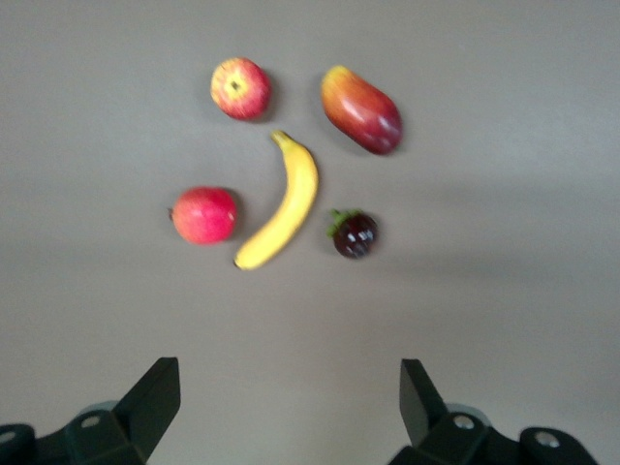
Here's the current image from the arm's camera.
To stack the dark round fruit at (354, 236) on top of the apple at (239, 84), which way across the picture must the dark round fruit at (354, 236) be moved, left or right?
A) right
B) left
B

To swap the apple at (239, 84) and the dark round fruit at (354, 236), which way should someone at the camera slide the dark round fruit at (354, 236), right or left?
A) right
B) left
B

